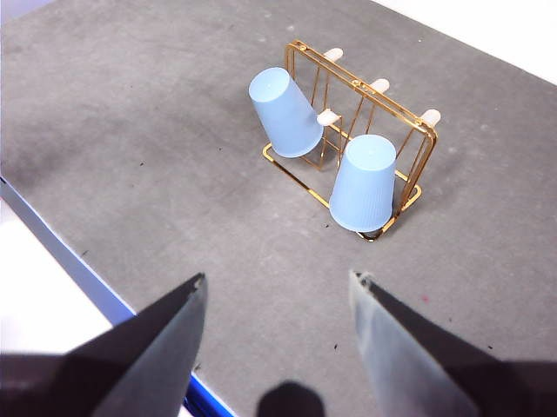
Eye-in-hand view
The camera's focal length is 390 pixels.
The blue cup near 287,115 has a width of 60 millimetres.
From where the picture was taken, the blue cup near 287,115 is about 452 millimetres away.
